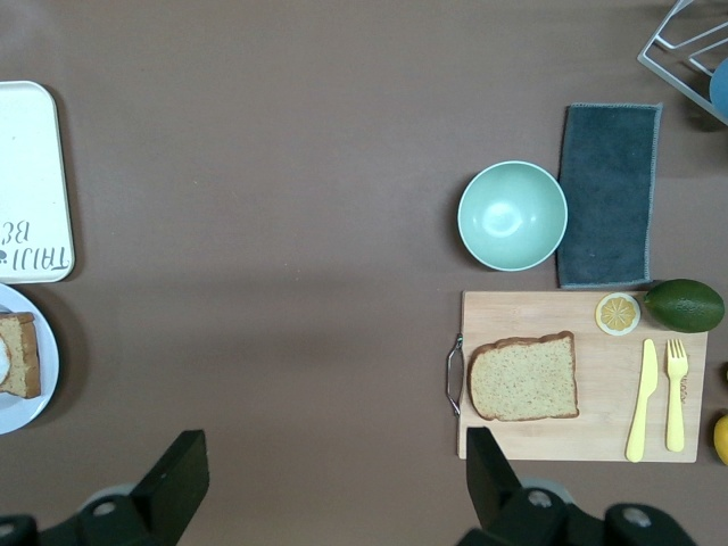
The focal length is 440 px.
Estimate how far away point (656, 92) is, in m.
0.568
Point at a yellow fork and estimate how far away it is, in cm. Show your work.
Location: (676, 352)
Opposite edges: (676, 451), (678, 339)
Size in the image = sqrt((678 - 676)^2 + (451 - 339)^2) = 112 px
True size: about 15.7 cm
Distance = focal length * true size / size in the image = 440 * 15.7 / 112 = 61.7 cm
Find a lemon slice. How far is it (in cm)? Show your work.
Location: (618, 315)
Opposite edges: (595, 313), (639, 313)
Size in the image = 639 - 595 = 44 px
True size: about 5.9 cm
Distance = focal length * true size / size in the image = 440 * 5.9 / 44 = 59.0 cm
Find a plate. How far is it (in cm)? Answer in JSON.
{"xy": [18, 410], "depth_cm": 59.8}
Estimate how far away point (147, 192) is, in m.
0.595
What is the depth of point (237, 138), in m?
0.585
